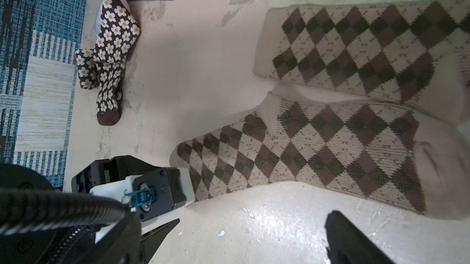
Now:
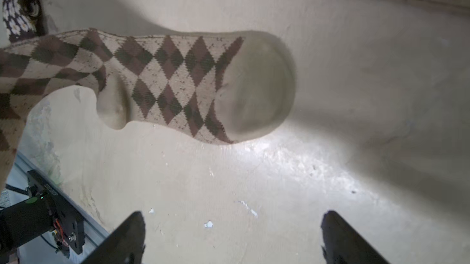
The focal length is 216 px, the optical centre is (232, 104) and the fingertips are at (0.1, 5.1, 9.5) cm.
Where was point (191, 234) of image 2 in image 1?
[209, 246]
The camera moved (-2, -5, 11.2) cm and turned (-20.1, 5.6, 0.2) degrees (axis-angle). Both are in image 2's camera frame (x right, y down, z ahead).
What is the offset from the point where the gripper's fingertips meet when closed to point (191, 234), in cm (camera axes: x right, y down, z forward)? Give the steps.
Match in image 1: (209, 246)
Lens distortion: small
With the camera's turn undone = (209, 246) rotated by (20.1, -5.6, -0.2) degrees = (192, 156)
Shift in y = 156 - 234 = -78 px
Pixels from centre = 156 - 104 = 52 px
Depth = (focal length * move down - pixels from centre * move ahead) / shift = (216 * (-5) - 52 * 11.2) / (-78) = (-1080 - 582.4) / (-78) = -1662.4 / (-78) = 21.3 cm
Right of the camera ≈ -4.1 cm
Down from the camera ≈ 11.9 cm
From the fingertips = (right, down, depth) - fingertips = (-4.1, 11.9, 21.3) - (0.1, 5.1, 9.5) = (-4.2, 6.8, 11.8) cm
Is that point where the fingertips would close? no
